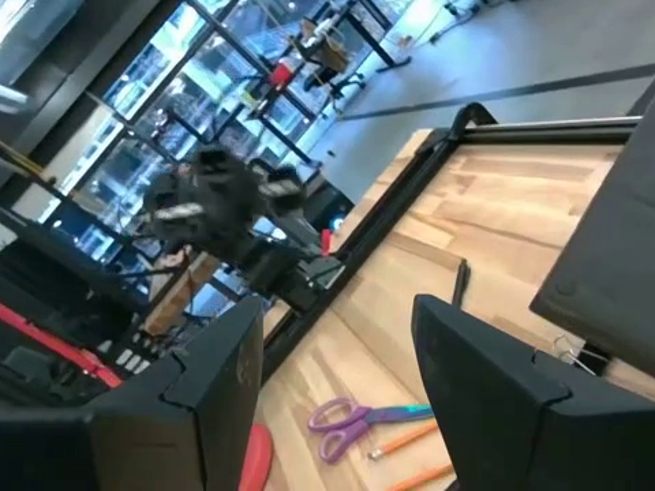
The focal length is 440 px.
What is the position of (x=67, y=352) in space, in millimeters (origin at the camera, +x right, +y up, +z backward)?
(-375, -155, -621)

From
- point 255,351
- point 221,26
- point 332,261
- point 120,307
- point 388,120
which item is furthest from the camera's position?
point 221,26

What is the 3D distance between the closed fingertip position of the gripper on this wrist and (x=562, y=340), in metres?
0.353

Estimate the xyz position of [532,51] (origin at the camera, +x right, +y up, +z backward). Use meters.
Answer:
(1.176, 1.116, -2.594)

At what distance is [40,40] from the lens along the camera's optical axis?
3.462 m

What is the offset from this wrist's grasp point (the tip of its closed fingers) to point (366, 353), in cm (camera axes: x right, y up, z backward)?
(4.5, -12.3, -47.5)

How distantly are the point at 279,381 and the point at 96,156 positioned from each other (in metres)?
3.812

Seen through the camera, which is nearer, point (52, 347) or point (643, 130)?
point (643, 130)

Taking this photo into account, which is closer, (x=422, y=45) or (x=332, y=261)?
(x=332, y=261)

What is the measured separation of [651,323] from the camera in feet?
0.937

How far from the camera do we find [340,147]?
4.044 m

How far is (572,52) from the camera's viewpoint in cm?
228.0

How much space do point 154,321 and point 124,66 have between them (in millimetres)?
3036

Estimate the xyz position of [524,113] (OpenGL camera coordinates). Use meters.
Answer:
(0.984, 0.659, -2.266)

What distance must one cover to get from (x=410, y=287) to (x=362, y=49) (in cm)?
427.4

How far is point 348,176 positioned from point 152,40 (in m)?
2.160

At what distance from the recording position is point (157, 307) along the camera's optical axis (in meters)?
1.719

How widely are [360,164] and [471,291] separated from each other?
2925 millimetres

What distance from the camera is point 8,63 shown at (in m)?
3.293

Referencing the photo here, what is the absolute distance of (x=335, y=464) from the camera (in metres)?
0.496

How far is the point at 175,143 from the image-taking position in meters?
4.006

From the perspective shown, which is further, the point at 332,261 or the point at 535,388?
the point at 332,261

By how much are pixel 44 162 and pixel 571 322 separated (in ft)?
14.329

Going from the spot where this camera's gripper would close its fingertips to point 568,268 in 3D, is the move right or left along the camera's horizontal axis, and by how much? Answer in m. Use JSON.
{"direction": "right", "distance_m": 0.159}

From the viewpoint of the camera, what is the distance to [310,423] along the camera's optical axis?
56.9 centimetres

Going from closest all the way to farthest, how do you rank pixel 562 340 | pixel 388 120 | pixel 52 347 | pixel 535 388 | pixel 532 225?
1. pixel 535 388
2. pixel 562 340
3. pixel 532 225
4. pixel 52 347
5. pixel 388 120

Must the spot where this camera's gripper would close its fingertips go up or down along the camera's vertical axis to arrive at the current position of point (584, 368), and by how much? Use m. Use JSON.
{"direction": "down", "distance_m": 0.078}
